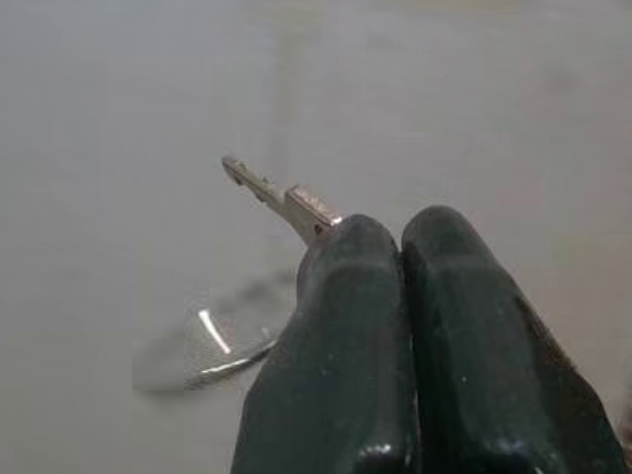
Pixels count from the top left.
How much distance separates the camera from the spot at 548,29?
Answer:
Roughly 38.9 cm from the viewpoint.
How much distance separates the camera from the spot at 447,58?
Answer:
Roughly 41.2 cm from the viewpoint.
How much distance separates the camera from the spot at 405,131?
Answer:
Roughly 44.2 cm from the viewpoint.
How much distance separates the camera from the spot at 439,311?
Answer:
Roughly 7.0 cm from the viewpoint.
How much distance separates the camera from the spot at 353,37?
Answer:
Roughly 41.7 cm from the viewpoint.
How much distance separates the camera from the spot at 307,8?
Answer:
Roughly 41.4 cm from the viewpoint.
